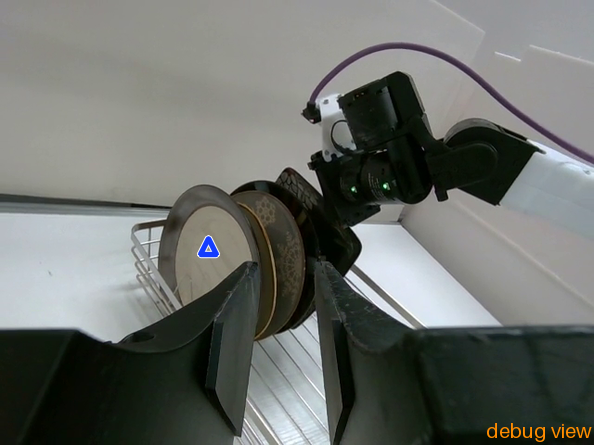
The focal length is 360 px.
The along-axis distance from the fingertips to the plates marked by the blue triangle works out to 19.6 cm.
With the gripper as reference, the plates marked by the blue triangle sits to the left.
